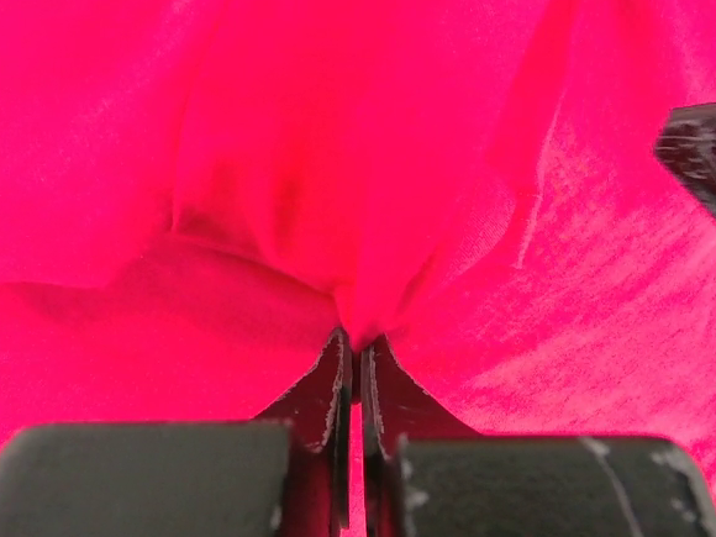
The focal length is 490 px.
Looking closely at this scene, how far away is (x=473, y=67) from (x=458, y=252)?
5.2 cm

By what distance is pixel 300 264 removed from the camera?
134mm

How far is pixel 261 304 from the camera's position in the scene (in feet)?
0.452

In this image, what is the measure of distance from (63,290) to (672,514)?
139 millimetres

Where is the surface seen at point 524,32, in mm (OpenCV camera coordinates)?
(46, -66, 135)

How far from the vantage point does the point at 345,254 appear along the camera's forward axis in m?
0.136

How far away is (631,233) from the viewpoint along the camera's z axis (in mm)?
157

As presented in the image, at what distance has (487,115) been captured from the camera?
0.138 metres

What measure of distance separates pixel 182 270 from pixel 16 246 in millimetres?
39

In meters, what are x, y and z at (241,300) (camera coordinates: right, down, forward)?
(-0.033, 0.009, 0.137)

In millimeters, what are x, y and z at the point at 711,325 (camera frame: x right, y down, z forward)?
(127, 20, 170)

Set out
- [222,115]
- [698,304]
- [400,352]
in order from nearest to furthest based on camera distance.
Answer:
[222,115] → [400,352] → [698,304]

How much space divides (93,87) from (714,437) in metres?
0.238

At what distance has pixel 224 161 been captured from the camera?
12.5 cm

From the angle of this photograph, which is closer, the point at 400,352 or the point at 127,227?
the point at 127,227

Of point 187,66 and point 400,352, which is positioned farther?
point 400,352

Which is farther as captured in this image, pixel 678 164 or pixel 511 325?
pixel 511 325

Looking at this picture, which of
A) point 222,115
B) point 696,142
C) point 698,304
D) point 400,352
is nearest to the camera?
point 696,142

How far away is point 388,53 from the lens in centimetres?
12.9

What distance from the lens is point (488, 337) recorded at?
0.152m

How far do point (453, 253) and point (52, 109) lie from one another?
111mm

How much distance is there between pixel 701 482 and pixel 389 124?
0.385 feet

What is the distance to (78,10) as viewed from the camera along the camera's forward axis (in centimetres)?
11.6
